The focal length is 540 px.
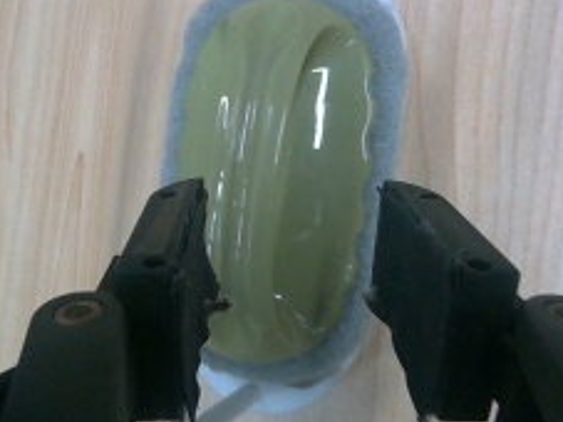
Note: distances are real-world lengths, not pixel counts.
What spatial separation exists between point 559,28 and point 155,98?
0.162 metres

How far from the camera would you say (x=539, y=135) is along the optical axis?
19.3cm

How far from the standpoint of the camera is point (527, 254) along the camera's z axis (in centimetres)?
19.5

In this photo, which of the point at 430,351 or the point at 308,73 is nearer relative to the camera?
the point at 430,351

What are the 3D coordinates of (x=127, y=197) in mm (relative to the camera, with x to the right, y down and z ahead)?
(-72, -6, 248)

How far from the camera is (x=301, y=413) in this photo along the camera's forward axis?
225 mm

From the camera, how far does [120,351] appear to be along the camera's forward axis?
0.063 m

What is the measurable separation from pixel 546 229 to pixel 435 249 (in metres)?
0.131

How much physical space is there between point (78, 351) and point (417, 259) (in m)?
0.053

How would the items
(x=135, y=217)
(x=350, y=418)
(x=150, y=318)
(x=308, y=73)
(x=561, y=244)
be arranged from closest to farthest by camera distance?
1. (x=150, y=318)
2. (x=308, y=73)
3. (x=561, y=244)
4. (x=350, y=418)
5. (x=135, y=217)

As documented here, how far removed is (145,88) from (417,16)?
12.2 centimetres

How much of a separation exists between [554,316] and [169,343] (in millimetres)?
51

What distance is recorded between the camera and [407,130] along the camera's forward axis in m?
0.208

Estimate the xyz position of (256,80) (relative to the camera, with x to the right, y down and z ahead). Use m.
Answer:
(-0.008, -0.040, 0.164)

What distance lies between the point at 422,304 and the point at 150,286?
4.2cm

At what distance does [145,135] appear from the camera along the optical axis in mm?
245

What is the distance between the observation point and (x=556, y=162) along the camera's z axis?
191 mm

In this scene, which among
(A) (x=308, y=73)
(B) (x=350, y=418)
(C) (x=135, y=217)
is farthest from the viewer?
(C) (x=135, y=217)

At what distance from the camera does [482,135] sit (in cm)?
19.9

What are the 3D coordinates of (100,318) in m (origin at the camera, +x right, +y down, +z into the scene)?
(-0.024, 0.014, 0.068)

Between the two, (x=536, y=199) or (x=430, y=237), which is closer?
(x=430, y=237)

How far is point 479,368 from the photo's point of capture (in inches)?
3.07

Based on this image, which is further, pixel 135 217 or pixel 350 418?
pixel 135 217
